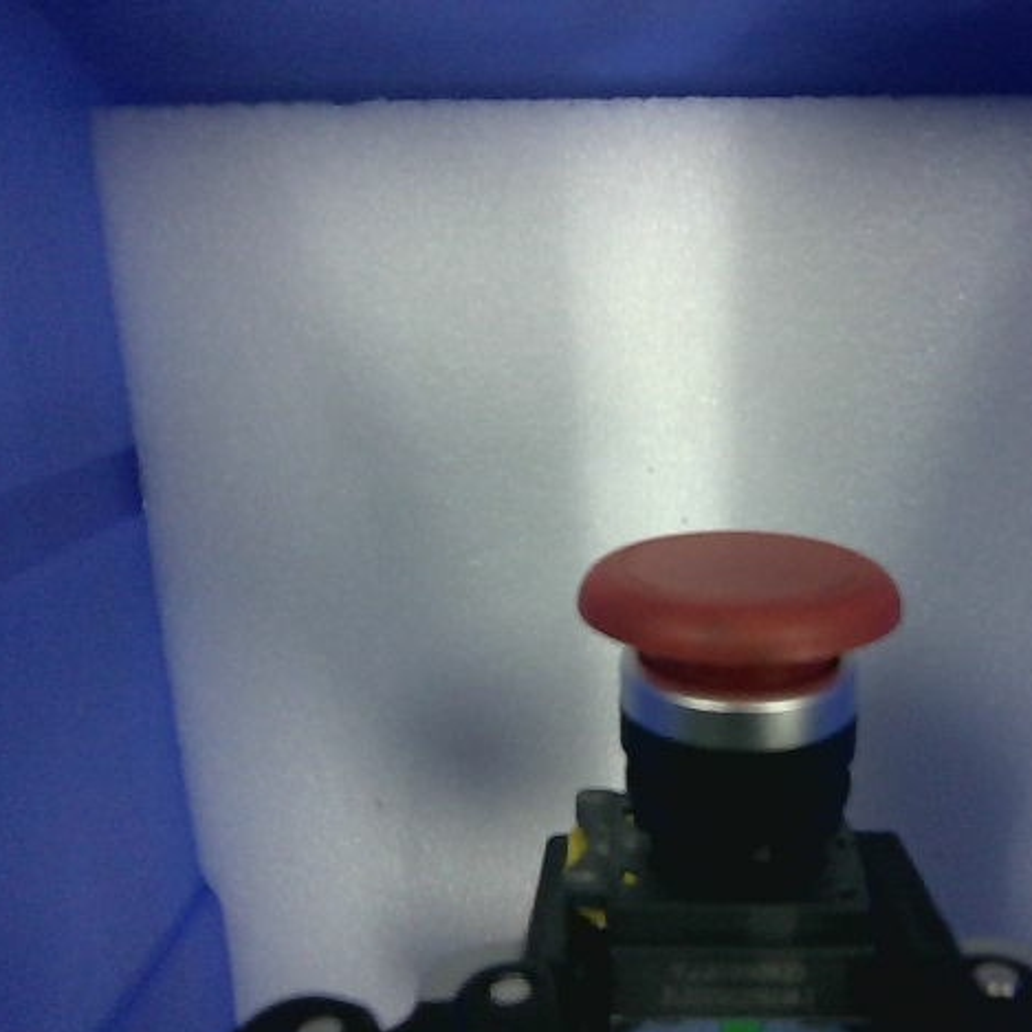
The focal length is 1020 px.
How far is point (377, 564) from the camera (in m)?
0.177
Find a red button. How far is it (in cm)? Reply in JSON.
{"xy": [722, 610], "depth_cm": 12.4}
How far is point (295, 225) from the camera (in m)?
0.163
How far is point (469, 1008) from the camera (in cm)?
10.9
